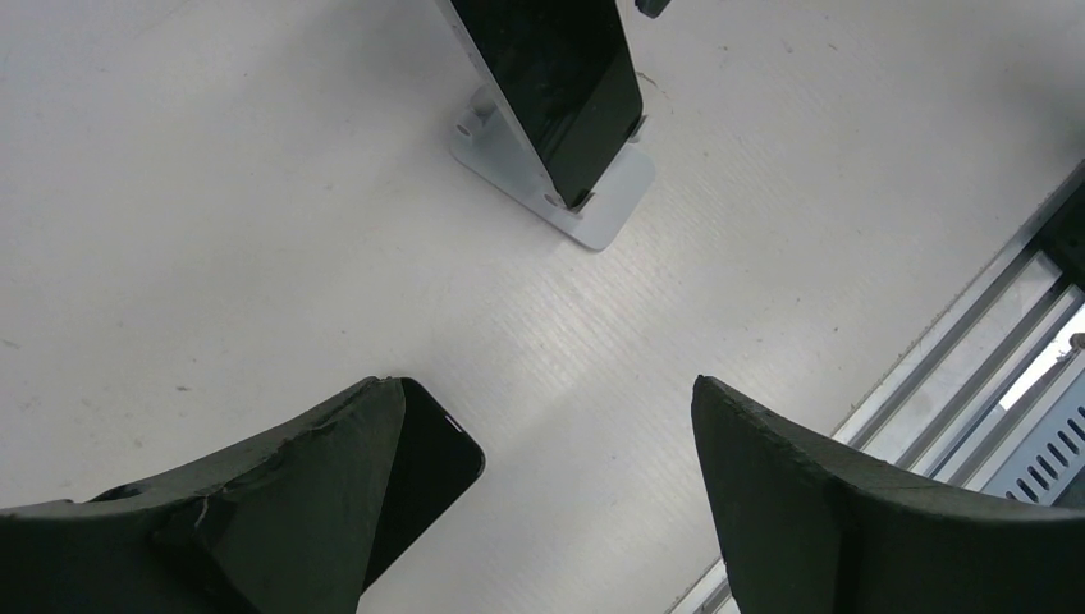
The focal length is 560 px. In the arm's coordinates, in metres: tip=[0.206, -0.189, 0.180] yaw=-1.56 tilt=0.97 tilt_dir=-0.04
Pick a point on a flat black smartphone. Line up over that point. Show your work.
Flat black smartphone: at (429, 467)
Spot straight below the gripper: (526, 371)
Gap right in the picture ≈ -0.052 m
Gap up in the picture ≈ -0.050 m
Picture right, in the arm's axes = (cos(yaw), sin(yaw)) = (cos(-1.56), sin(-1.56)) = (0.011, -1.000)
Picture up, in the arm's axes = (-sin(yaw), cos(yaw)) = (1.000, 0.011)
Move = gap right · picture right + gap up · picture up = -0.052 · (0.011, -1.000) + (-0.050) · (1.000, 0.011) = (-0.051, 0.051) m
Target = tip + move = (0.206, -0.189) + (-0.051, 0.051) = (0.155, -0.138) m
Length of the move = √((-0.051)² + 0.051²) = 0.072 m
Already lined up (within 0.02 m)? 0.072 ≥ 0.02, so no
